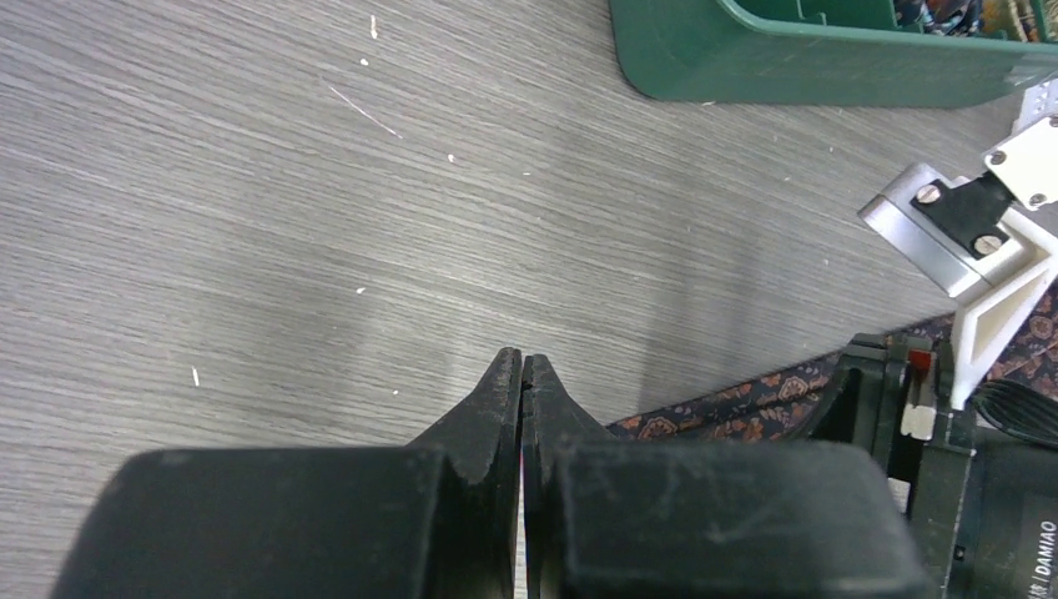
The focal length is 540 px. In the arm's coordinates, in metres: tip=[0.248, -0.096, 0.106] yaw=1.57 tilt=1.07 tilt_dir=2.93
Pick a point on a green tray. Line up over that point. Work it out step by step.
Green tray: pixel (706, 50)
Spot straight below the gripper: (448, 375)
Error right in the picture: about 0.094 m
Error up in the picture: about 0.135 m
Picture right, in the arm's axes = (cos(yaw), sin(yaw)) = (cos(1.57), sin(1.57)) = (0.001, 1.000)
Picture up, in the arm's axes = (-sin(yaw), cos(yaw)) = (-1.000, 0.001)
Move = error right * picture right + error up * picture up = 0.094 * (0.001, 1.000) + 0.135 * (-1.000, 0.001) = (-0.135, 0.094) m
New position = tip + move = (0.248, -0.096) + (-0.135, 0.094) = (0.113, -0.002) m
Length of the move = sqrt((-0.135)^2 + 0.094^2) = 0.165 m
Lined up before the move (within 0.02 m)? 0.165 >= 0.02, so no
